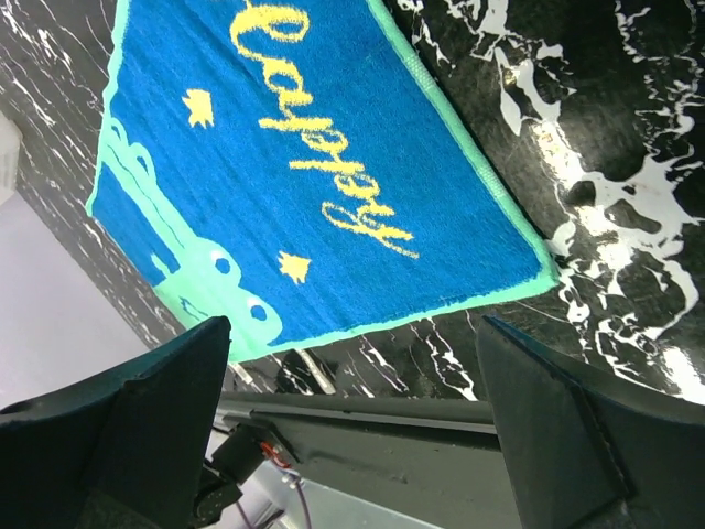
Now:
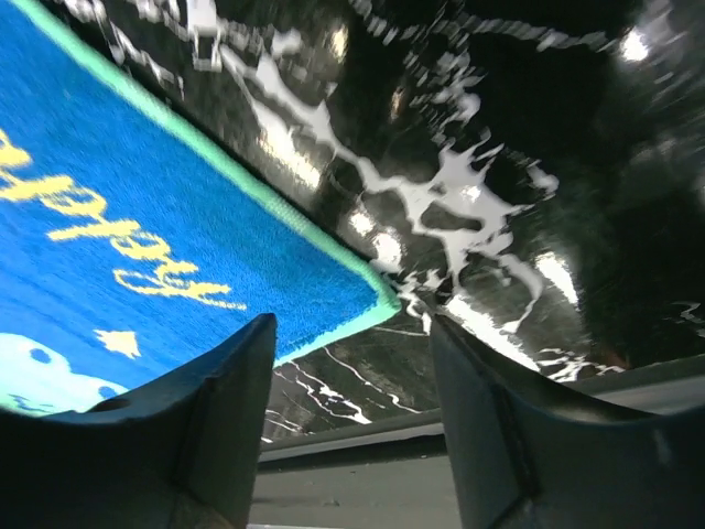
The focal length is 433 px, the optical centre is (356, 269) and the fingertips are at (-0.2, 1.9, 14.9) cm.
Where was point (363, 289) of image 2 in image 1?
[529, 260]
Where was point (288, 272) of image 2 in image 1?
[470, 232]
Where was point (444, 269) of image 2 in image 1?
[608, 262]
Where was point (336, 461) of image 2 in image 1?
[423, 435]
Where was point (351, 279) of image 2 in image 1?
[523, 249]
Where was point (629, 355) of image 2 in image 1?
out of view
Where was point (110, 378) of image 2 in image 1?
[267, 299]
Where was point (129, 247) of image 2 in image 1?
[347, 185]
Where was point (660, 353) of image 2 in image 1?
out of view
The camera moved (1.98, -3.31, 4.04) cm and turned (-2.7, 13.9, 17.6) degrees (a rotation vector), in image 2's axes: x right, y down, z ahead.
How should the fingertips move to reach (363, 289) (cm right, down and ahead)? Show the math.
Match in image 1: (529, 260)
Lens distortion: small
Without the rotation = (529, 260) rotated by (2.7, -13.9, -17.6) degrees = (405, 207)
Parallax in y = 207 - 289 = -82 px
Pixels from centre = 207 - 269 = -62 px
Depth = (focal length * move down - pixels from centre * move ahead) / parallax = (433 * (-3.31) - (-62) * 4.04) / (-82) = (-1433.23 - (-250.48)) / (-82) = -1182.75 / (-82) = 14.4 cm
Right of the camera = (x - centre x) * depth / focal length = (363 - 356) * 14.4 / 433 = 0.2 cm
Down from the camera = (y - centre y) * depth / focal length = (289 - 269) * 14.4 / 433 = 0.7 cm
From the fingertips = (right, down, depth) - fingertips = (0.2, 0.7, 14.4) - (-0.2, 1.9, 14.9) = (0.4, -1.2, -0.5) cm
If I closed now, would that point be between the fingertips? maybe
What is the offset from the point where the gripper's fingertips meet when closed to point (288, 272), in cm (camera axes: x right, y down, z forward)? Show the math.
Match in image 1: (470, 232)
Lens distortion: small
Without the rotation = (470, 232) rotated by (2.7, -13.9, -17.6) degrees = (345, 197)
Parallax in y = 197 - 272 = -75 px
Pixels from centre = 197 - 269 = -72 px
Depth = (focal length * move down - pixels from centre * move ahead) / parallax = (433 * (-3.31) - (-72) * 4.04) / (-75) = (-1433.23 - (-290.88)) / (-75) = -1142.35 / (-75) = 15.2 cm
Right of the camera = (x - centre x) * depth / focal length = (288 - 356) * 15.2 / 433 = -2.4 cm
Down from the camera = (y - centre y) * depth / focal length = (272 - 269) * 15.2 / 433 = 0.1 cm
From the fingertips = (right, down, depth) - fingertips = (-2.4, 0.1, 15.2) - (-0.2, 1.9, 14.9) = (-2.2, -1.8, 0.3) cm
If I closed now, would that point be between the fingertips? no
